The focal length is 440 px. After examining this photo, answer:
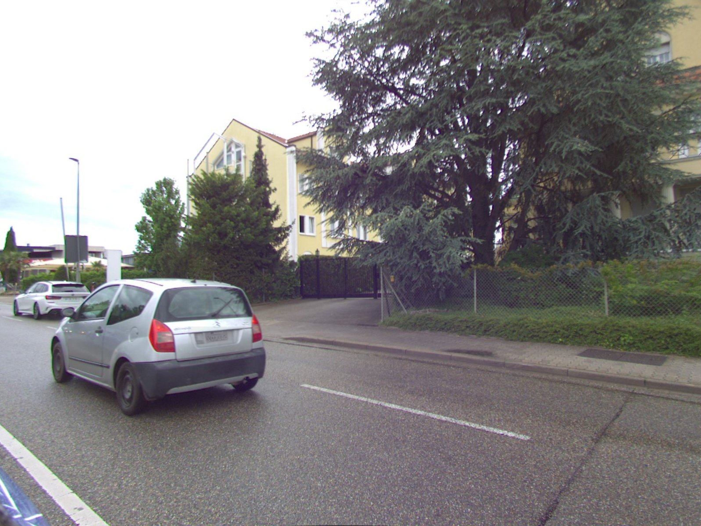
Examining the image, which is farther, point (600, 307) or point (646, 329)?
point (600, 307)

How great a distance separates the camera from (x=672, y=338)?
25.6 feet

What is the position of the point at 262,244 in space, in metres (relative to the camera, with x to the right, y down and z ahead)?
(-3.93, -0.81, 19.39)

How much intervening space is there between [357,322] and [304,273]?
9.04m

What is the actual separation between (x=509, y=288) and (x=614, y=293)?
271 centimetres

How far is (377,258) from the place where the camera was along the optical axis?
1379 cm

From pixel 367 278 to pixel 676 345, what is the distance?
61.4 ft

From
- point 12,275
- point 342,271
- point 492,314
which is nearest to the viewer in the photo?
point 492,314

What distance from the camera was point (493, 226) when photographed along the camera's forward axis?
14995 millimetres

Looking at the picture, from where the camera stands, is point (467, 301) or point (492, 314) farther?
point (467, 301)

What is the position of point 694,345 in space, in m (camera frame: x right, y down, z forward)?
(5.87, 1.37, 7.55)

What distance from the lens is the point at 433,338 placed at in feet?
33.9

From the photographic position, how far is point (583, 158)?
1024cm

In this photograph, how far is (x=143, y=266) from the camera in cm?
4416

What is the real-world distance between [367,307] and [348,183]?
18.1ft

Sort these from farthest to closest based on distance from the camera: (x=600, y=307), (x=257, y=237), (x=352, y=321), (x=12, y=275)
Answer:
(x=12, y=275), (x=257, y=237), (x=352, y=321), (x=600, y=307)

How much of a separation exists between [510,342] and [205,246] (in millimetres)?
12278

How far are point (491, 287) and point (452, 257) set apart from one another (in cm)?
553

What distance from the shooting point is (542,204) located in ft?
50.6

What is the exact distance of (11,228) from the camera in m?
44.8

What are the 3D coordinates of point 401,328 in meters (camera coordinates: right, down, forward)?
(1.31, 1.66, 11.43)

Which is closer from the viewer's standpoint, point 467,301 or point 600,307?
point 600,307

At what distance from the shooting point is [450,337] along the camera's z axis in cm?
1021
